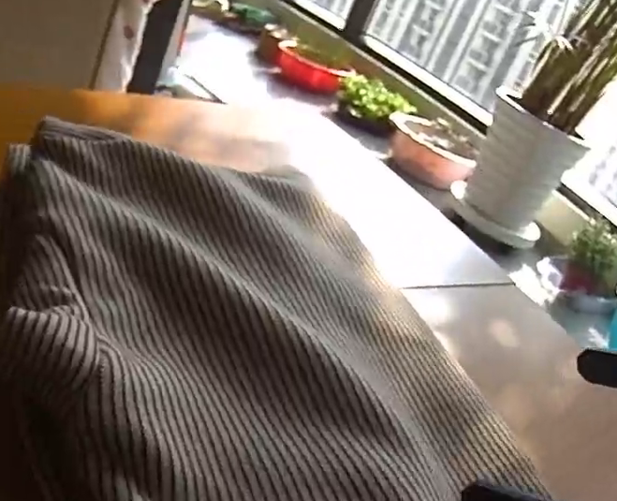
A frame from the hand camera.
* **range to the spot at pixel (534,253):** 85.4 inches
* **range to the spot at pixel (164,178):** 13.1 inches
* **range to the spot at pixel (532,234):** 84.0 inches
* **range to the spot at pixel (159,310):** 10.0 inches
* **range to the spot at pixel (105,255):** 10.5 inches
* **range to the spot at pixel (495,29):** 104.6 inches
